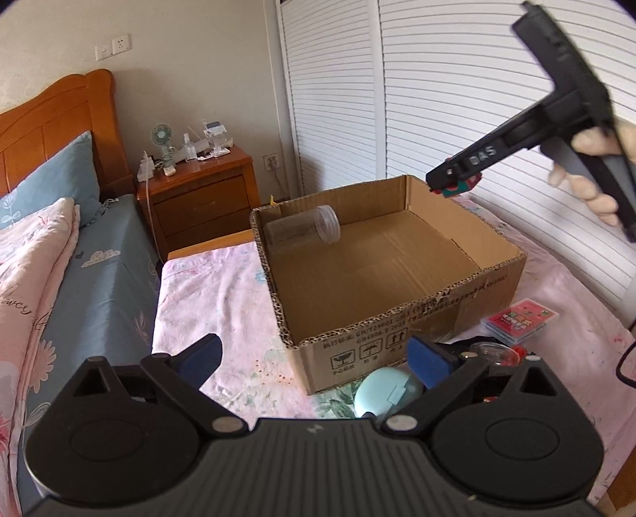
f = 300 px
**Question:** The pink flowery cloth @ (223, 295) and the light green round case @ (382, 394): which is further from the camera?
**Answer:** The pink flowery cloth, by depth.

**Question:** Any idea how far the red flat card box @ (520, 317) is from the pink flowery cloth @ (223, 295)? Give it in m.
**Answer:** They're about 0.354 meters apart.

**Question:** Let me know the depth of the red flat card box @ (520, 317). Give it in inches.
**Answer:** Depth: 10.0 inches.

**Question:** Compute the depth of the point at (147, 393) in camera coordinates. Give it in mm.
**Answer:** 81 millimeters from the camera.

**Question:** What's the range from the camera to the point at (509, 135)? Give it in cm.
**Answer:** About 14.1 centimeters.

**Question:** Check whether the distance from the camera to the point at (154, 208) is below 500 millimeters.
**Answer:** no

